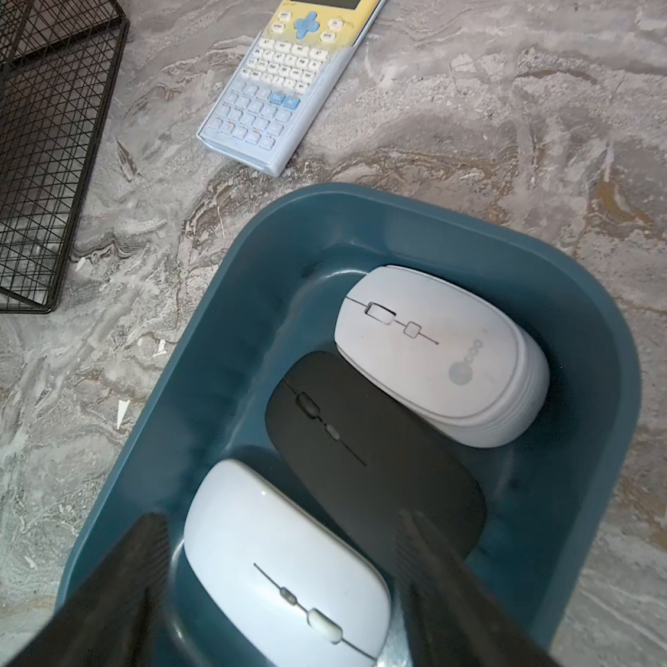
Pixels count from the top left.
(1) Shift the hand to face the white mouse seen at (x=296, y=589): how much over and up or down?
Solution: 0.005 metres right / 0.095 metres down.
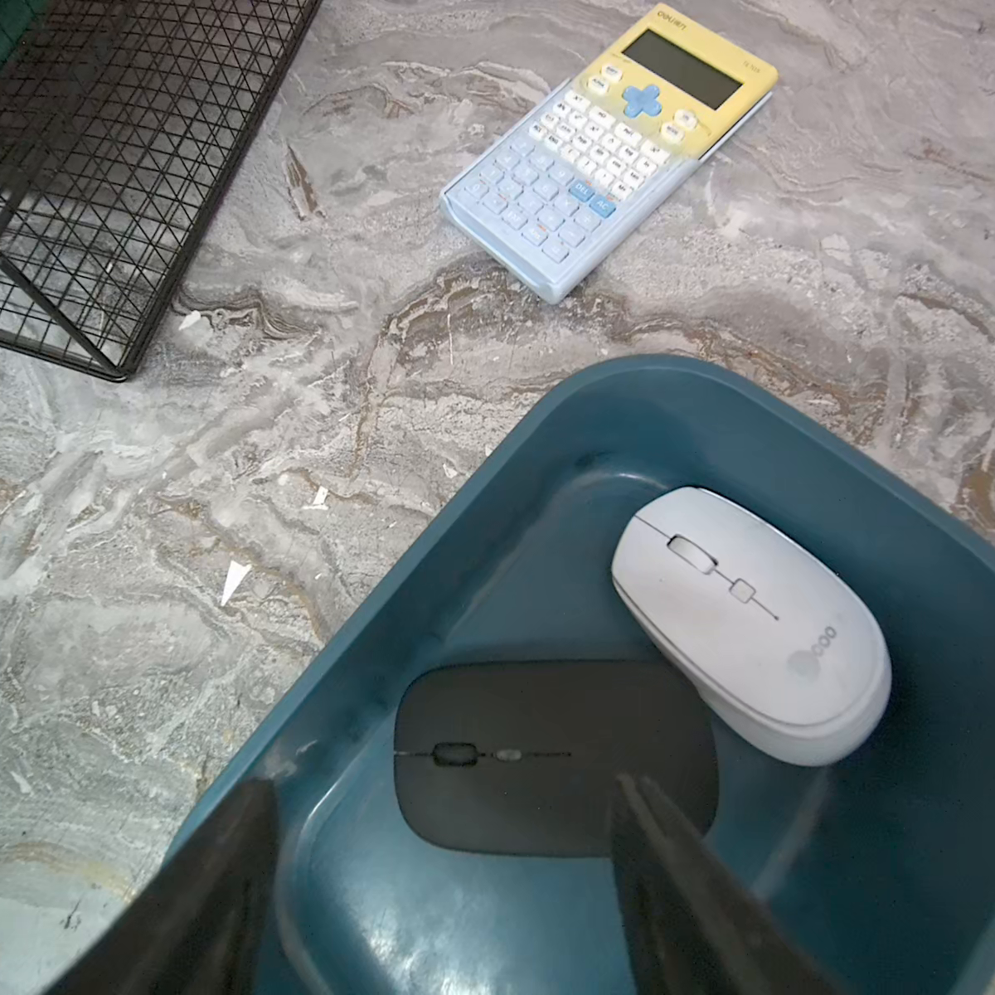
(2) Shift the hand to face the teal storage box seen at (x=896, y=851): how much over and up or down?
Solution: 0.132 metres right / 0.074 metres down.
